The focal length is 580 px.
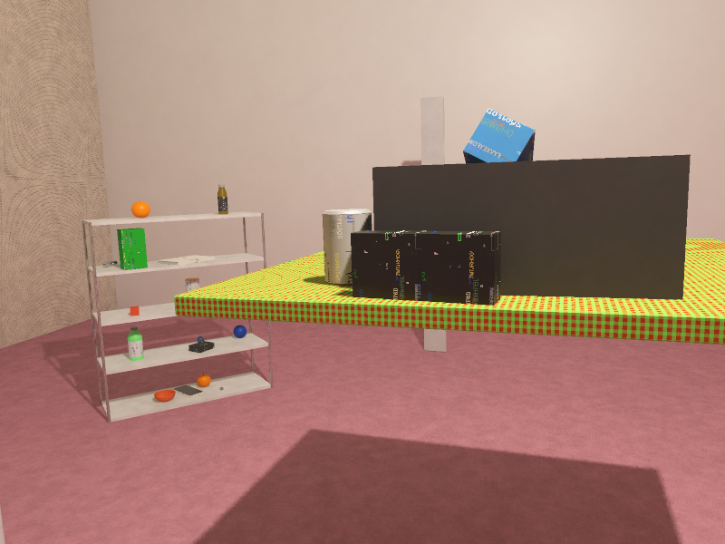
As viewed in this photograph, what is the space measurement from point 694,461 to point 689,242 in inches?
43.08

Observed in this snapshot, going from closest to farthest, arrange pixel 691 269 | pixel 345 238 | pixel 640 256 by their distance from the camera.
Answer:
pixel 640 256, pixel 345 238, pixel 691 269

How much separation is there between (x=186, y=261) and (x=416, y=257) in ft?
6.799

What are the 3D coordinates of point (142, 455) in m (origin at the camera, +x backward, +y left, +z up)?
(-2.172, 0.816, -0.682)

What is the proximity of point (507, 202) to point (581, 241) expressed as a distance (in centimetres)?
10.1

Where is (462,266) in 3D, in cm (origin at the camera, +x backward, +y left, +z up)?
(-70.7, -12.1, 0.7)

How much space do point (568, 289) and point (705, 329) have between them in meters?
0.161

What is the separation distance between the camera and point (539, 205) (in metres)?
0.728

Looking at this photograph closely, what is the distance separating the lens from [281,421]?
2453 millimetres

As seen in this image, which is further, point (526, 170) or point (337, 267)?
point (337, 267)

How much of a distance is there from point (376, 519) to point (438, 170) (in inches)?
50.58

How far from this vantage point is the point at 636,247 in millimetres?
703

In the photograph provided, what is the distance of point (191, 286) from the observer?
2.739 m

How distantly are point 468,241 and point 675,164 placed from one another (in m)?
0.254

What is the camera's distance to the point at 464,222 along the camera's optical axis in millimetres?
758

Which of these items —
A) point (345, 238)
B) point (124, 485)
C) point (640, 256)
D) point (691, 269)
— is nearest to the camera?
point (640, 256)

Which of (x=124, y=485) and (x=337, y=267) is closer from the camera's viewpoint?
(x=337, y=267)

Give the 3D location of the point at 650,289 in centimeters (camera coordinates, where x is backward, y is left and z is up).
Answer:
(-70.6, -34.7, -2.1)

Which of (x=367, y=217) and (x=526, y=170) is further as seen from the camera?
(x=367, y=217)

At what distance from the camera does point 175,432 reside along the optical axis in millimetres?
2375

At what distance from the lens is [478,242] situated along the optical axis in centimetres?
69.4

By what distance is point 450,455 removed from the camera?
2.098 m

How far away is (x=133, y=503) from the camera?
72.43 inches
